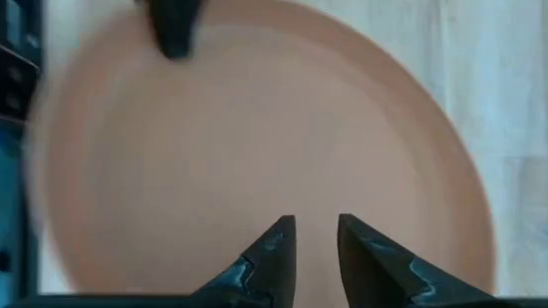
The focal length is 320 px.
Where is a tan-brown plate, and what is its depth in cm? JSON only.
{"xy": [236, 138], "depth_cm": 24.6}
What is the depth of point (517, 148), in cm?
27.6
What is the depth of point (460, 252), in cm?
26.5
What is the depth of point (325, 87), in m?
0.258
